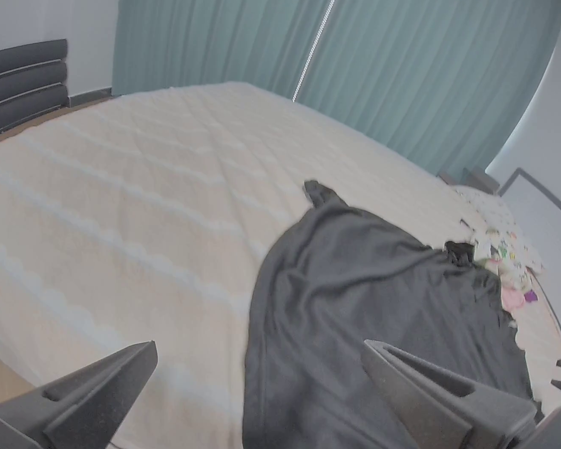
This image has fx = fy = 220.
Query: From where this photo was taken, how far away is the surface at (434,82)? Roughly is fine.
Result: about 1.3 metres
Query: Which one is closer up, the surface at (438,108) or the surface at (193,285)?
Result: the surface at (193,285)
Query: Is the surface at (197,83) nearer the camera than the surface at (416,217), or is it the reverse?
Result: the surface at (416,217)
